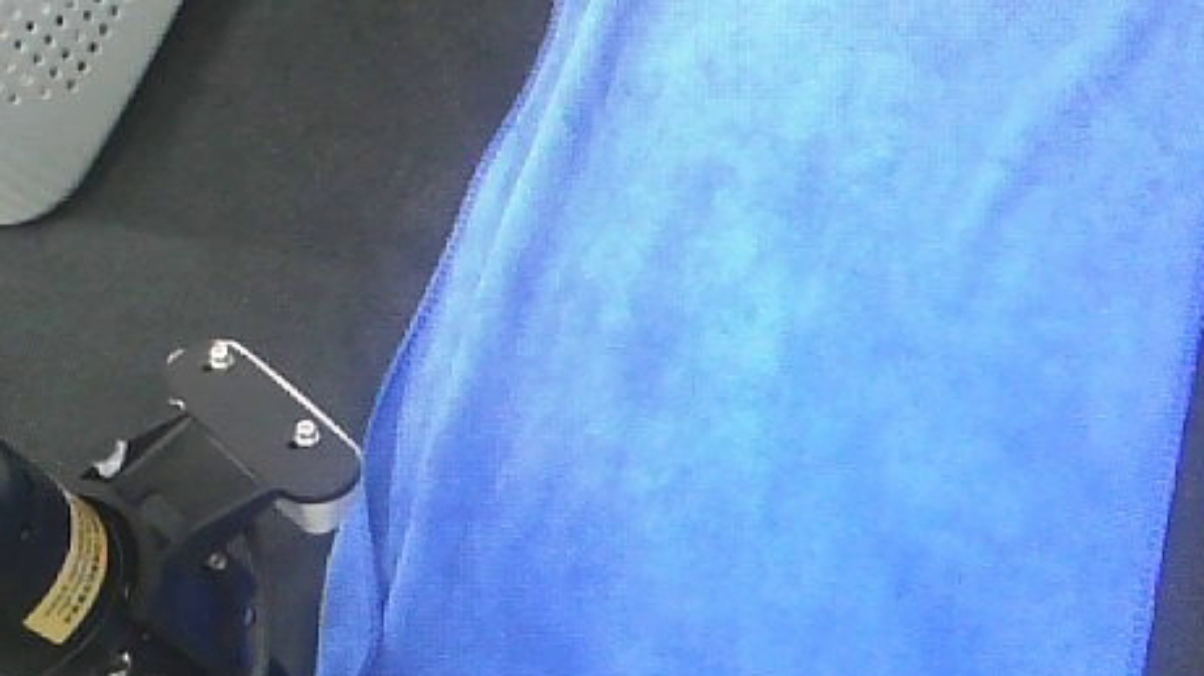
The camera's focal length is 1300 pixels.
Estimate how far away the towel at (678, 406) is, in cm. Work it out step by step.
Actual size ≈ 31.1 cm
Edges: (401, 356), (1169, 495)
Size in pixels = √((1169 − 401)² + (495 − 356)²) = 780 px
Depth = focal length × actual size ÷ size in pixels = 1300 × 31.1 ÷ 780 = 51.8 cm
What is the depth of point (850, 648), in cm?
45.8
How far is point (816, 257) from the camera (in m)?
0.51
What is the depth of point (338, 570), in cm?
51.8
